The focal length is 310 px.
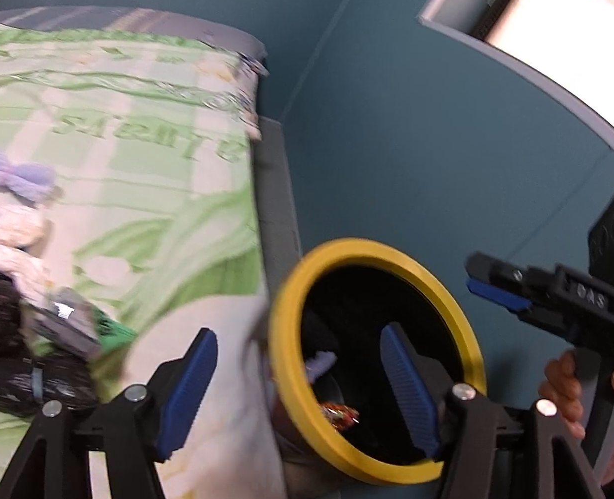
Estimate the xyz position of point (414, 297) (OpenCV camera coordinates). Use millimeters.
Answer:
(144, 64, 389)

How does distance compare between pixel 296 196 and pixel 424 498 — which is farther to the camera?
pixel 296 196

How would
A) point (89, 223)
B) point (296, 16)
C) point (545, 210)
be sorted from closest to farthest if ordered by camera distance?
point (89, 223), point (545, 210), point (296, 16)

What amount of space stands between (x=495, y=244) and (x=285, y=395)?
40.6cm

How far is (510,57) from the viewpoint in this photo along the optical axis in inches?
15.75

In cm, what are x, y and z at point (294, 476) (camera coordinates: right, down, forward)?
(-1.6, 34.8, 37.8)

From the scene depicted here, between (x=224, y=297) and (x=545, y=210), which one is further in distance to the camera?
(x=545, y=210)

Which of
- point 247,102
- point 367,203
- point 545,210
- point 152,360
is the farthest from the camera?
point 367,203

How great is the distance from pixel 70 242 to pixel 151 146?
0.676ft

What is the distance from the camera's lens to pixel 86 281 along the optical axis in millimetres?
243

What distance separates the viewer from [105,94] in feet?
1.404

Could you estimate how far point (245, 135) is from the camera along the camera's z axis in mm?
529

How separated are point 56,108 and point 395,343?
596mm

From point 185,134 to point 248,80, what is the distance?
452mm

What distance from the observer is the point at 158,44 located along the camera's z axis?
2.058 feet

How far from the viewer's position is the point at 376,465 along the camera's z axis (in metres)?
0.190

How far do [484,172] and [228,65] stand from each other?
64.0 centimetres

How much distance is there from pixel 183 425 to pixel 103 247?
27.5 centimetres

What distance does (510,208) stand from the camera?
1.338 feet

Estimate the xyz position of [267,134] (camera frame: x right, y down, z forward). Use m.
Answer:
(-0.209, -0.622, 1.574)

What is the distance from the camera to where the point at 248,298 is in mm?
327

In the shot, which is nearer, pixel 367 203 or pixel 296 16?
pixel 367 203

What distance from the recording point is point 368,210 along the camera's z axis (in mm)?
783
